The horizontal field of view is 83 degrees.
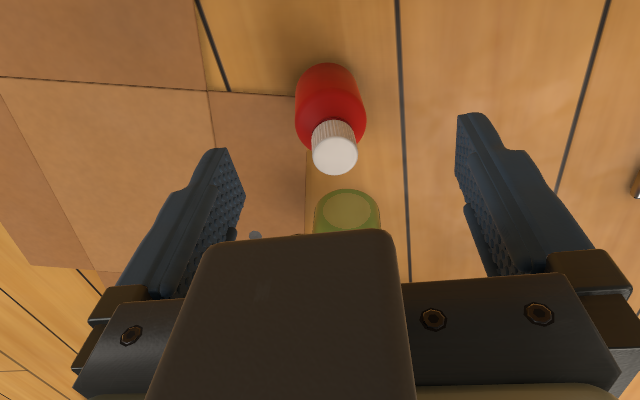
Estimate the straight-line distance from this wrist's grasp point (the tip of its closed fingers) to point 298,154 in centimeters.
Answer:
8.6

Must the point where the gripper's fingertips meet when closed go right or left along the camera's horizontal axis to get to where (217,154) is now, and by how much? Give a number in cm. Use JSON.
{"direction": "left", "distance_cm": 5.2}

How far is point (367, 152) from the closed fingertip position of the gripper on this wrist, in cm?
8.5

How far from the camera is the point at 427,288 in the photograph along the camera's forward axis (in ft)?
0.233

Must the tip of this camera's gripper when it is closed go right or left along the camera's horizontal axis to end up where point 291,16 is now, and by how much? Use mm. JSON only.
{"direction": "left", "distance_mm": 24}

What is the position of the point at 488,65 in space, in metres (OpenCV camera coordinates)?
(0.092, -0.073, 0.198)

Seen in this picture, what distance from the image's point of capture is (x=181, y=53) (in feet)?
0.661

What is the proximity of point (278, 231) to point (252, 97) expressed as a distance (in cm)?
11.1

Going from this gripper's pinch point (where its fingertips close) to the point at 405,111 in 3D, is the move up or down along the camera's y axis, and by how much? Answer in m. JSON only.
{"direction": "up", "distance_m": 0.036}

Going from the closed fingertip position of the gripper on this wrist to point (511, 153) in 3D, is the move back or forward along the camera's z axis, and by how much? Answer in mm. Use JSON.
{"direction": "back", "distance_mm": 43}

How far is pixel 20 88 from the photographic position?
22.0 centimetres

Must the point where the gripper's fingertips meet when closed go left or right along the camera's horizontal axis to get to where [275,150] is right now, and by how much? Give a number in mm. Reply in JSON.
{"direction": "left", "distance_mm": 38}

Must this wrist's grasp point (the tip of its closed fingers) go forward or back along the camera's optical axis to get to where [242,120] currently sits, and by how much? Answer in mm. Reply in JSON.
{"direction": "forward", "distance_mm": 69}

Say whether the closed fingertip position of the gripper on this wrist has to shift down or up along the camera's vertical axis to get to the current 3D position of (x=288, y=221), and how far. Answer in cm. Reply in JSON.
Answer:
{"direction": "down", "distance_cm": 3.4}

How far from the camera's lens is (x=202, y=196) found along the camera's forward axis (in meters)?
0.130

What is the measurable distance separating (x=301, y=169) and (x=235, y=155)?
4.5 cm

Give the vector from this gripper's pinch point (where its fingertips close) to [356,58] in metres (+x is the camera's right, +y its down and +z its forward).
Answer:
(0.011, -0.060, 0.043)

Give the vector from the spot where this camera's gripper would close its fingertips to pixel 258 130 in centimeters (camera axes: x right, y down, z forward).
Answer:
(-4.8, -2.6, 7.2)

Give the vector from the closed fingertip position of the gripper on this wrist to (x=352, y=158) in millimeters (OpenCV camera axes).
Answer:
(5, 0, -1)

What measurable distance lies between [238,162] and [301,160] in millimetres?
43
